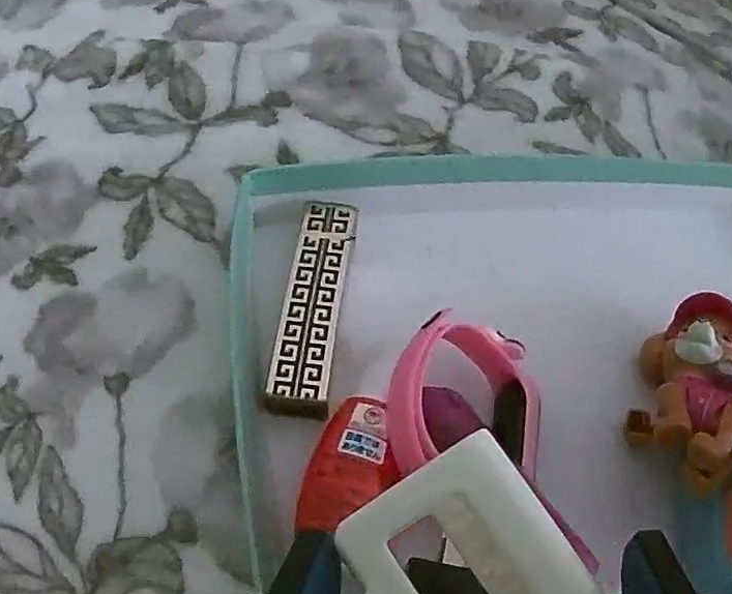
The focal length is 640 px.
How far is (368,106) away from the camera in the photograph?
0.289 m

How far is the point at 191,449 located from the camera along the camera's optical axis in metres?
0.203

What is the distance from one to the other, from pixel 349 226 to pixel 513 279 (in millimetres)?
66

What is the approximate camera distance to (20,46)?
1.024 feet

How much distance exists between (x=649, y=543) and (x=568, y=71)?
0.273 m

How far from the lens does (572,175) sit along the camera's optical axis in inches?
9.84

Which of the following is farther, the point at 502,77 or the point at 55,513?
the point at 502,77

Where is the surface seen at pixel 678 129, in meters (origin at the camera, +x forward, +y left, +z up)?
(0.306, -0.163, 0.095)

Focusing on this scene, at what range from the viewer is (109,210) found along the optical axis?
0.252 m

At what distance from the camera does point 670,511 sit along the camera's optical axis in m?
0.195

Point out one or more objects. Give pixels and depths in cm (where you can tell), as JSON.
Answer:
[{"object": "teal-rimmed tray", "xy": [246, 333], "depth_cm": 20.3}, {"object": "red tube", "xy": [350, 463], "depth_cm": 18.1}, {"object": "pink watch", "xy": [469, 395], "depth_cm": 21.3}, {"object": "white hair clip", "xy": [469, 592]}]

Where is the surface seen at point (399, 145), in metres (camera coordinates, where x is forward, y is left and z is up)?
(0.279, -0.013, 0.068)

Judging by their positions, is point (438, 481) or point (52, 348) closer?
point (438, 481)

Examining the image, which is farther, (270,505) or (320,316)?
(320,316)

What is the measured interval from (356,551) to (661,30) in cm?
39.1

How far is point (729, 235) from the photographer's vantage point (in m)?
0.265

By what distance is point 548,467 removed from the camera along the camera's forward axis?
202 mm

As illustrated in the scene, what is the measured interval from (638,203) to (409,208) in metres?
0.104
